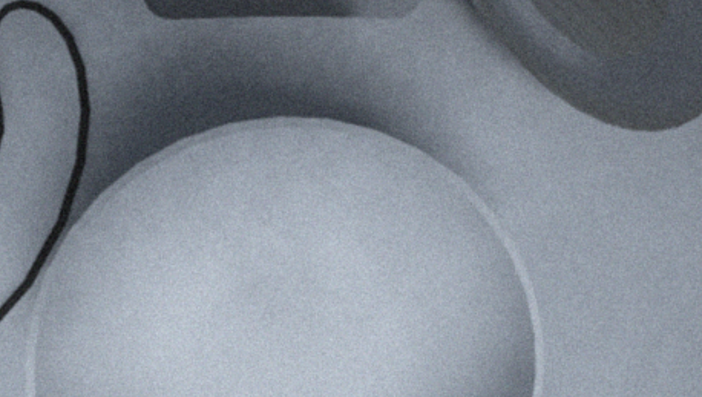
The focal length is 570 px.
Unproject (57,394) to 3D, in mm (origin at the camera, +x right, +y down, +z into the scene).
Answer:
(-93, 63, 158)

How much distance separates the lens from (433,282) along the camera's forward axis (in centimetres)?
20.1

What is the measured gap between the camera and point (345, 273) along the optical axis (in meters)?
0.206

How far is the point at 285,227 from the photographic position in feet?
0.656

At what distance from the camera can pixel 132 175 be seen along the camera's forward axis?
6.07 inches

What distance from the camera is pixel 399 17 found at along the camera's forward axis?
0.217 meters

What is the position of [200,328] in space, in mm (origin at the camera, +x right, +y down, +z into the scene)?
(-54, 47, 197)

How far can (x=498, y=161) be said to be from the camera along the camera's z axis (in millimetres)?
223

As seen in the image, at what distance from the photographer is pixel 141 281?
18.4 cm

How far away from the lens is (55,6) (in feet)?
0.640
